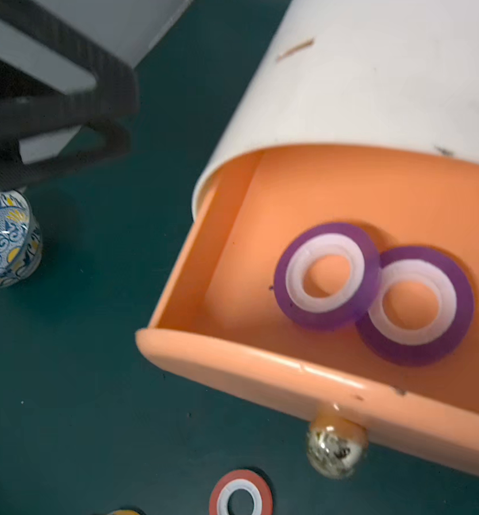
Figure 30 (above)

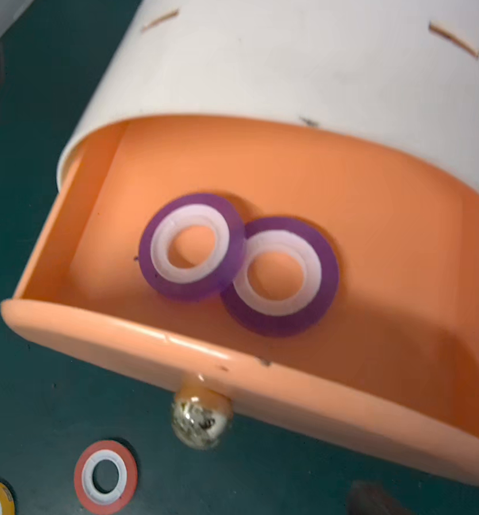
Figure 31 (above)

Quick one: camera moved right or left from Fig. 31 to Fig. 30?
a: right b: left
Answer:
b
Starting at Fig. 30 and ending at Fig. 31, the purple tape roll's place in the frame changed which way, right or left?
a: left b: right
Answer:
a
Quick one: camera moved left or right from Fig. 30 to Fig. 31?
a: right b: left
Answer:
a
